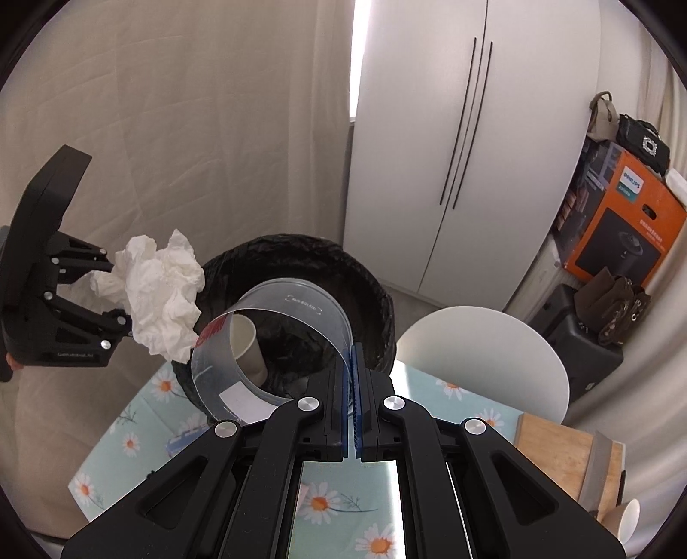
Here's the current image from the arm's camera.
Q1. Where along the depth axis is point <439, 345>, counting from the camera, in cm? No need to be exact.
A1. Around 45 centimetres.

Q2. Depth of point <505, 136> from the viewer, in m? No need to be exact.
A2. It's 0.77 metres away.

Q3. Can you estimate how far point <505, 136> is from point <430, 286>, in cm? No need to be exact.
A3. That's roughly 89 centimetres.

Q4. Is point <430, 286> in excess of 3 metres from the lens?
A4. no

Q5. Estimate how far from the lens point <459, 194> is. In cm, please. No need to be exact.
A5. Maybe 103 centimetres.

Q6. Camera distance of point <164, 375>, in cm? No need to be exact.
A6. It's about 36 centimetres away.

